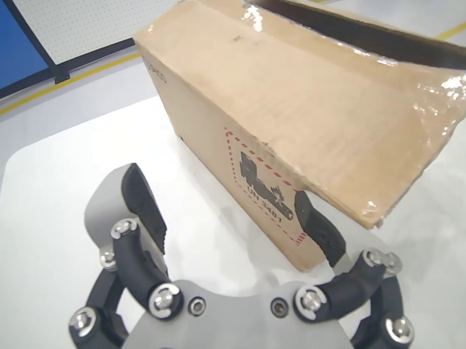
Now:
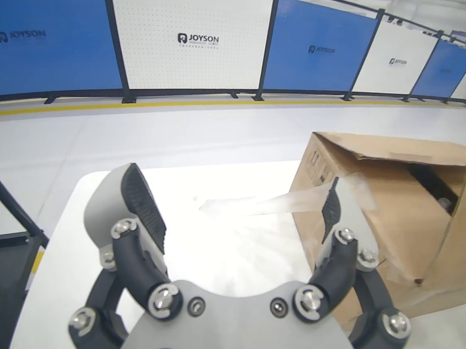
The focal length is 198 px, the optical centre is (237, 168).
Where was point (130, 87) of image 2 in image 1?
[55, 62]
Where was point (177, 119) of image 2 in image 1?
[122, 81]
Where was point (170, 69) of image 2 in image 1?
[90, 25]
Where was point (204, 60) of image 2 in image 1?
[125, 1]
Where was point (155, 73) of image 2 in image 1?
[76, 36]
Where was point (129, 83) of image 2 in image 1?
[52, 59]
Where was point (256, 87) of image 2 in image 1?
hidden
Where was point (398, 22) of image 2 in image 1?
out of view
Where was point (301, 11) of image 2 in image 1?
out of view
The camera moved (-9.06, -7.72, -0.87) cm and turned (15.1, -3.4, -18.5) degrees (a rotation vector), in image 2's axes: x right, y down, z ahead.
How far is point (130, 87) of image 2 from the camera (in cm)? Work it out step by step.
In image 1: (55, 62)
Lens distortion: too large to triangulate
Estimated depth ≈ 197.1 cm
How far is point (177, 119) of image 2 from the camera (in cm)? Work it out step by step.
In image 1: (122, 81)
Lens distortion: small
With the camera's turn undone = (122, 81) rotated by (-15.1, 3.4, 18.5) degrees = (168, 113)
Parallax in x = 168 − 177 = -9 px, too small to triangulate
Estimated depth ≈ 185.6 cm
